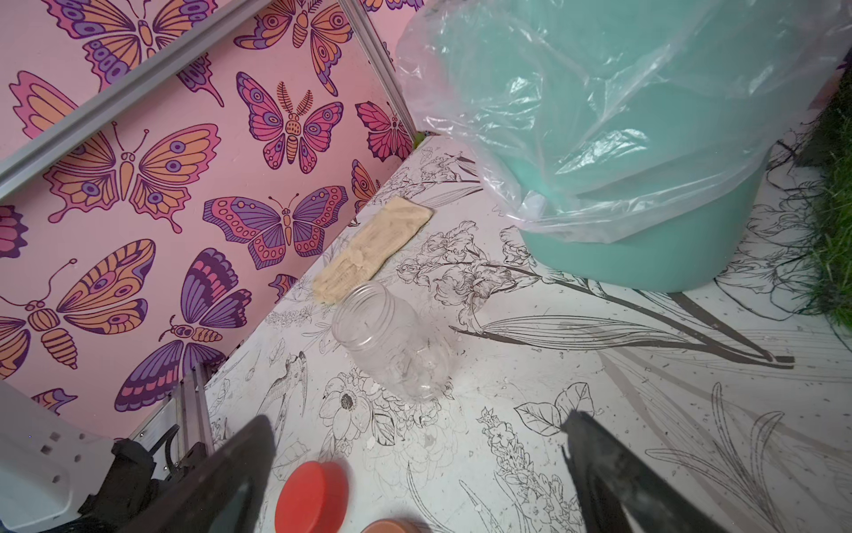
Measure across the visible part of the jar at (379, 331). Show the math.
Physical span ≈ 13.4 cm
Edges: (343, 299), (443, 388)
Apparent span = √((443 - 343)² + (388 - 299)²) = 134 px
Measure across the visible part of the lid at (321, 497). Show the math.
Physical span ≈ 7.2 cm
Edges: (279, 497), (348, 497)
Apparent span = 348 - 279 = 69 px
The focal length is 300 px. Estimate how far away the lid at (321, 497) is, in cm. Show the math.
Distance from the camera = focal length × physical span / apparent span = 300 × 7.2 / 69 = 31.3 cm
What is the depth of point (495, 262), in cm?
39.7
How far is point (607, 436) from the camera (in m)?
0.081
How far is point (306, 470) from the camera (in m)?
0.312
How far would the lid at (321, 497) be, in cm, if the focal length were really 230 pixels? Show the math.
Distance from the camera = focal length × physical span / apparent span = 230 × 7.2 / 69 = 24.0 cm
